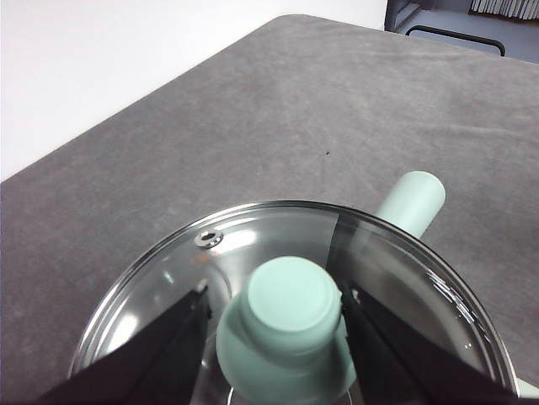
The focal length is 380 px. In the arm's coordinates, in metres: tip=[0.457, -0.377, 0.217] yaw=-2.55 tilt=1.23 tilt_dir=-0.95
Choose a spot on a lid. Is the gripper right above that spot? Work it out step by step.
Lid: at (220, 249)
Spot straight below the gripper: (278, 295)
Gap right in the image ≈ -0.032 m
Gap up in the image ≈ 0.058 m
Image right, in the arm's axes = (cos(yaw), sin(yaw)) = (cos(-2.55), sin(-2.55)) = (-0.830, -0.558)
Image up, in the arm's axes = (-sin(yaw), cos(yaw)) = (0.558, -0.830)
Move = gap right × image right + gap up × image up = -0.032 × (-0.830, -0.558) + 0.058 × (0.558, -0.830) = (0.059, -0.030) m
New position = tip + move = (0.457, -0.377) + (0.059, -0.030) = (0.516, -0.407) m
Length of the move = √(0.059² + (-0.030)²) = 0.066 m
Lined up (within 0.02 m)? 0.066 ≥ 0.02, so no
